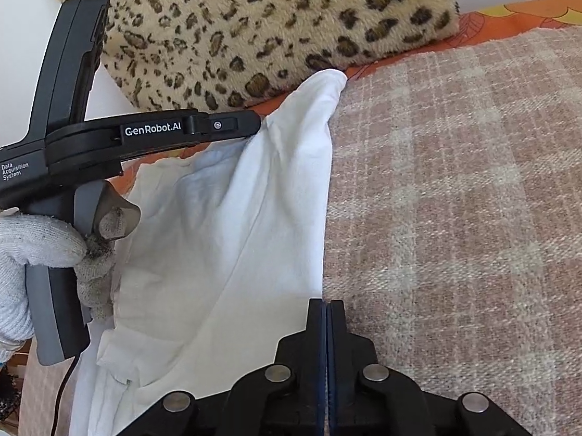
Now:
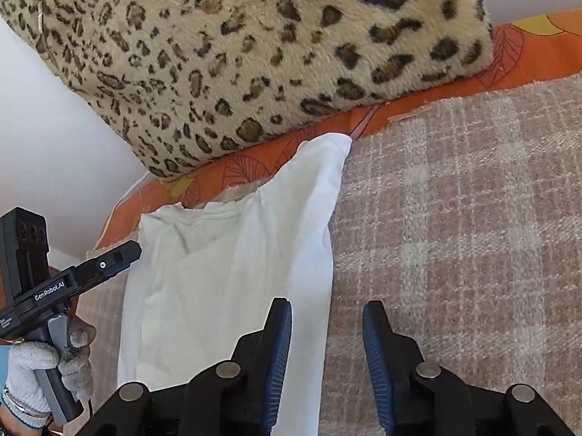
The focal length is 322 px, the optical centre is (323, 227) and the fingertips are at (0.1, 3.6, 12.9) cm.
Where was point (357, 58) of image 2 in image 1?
[355, 20]
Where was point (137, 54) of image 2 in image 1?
[168, 16]
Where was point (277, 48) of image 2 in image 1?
[292, 14]
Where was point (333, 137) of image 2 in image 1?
[332, 71]
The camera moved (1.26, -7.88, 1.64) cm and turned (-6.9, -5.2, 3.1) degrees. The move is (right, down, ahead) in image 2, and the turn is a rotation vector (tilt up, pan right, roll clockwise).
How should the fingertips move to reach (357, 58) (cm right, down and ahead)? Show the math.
Match in image 1: (355, 20)
Lens distortion: too large to triangulate
Depth by eye: about 15.6 cm
Right of the camera: about 1.8 cm
Down from the camera: about -9.2 cm
Offset = (right, down, depth) - fingertips = (1.8, -9.2, 15.6) - (0.1, 3.6, 12.9) = (1.7, -12.8, 2.7) cm
Is that point where the fingertips would close? no
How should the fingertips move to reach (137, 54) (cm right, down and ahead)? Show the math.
Match in image 1: (168, 16)
Lens distortion: too large to triangulate
Depth by eye: about 19.9 cm
Right of the camera: about -14.9 cm
Down from the camera: about -13.9 cm
Offset = (right, down, depth) - fingertips = (-14.9, -13.9, 19.9) - (0.1, 3.6, 12.9) = (-15.0, -17.5, 7.0) cm
Is that point where the fingertips would close? no
